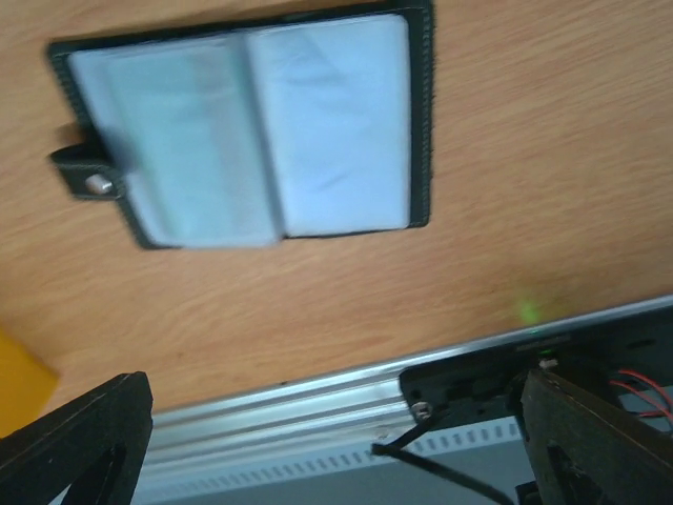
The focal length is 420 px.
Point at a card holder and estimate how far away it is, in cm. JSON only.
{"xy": [258, 132], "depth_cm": 17.7}
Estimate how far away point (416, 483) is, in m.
0.39
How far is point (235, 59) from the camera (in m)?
0.16
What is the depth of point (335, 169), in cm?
18.7
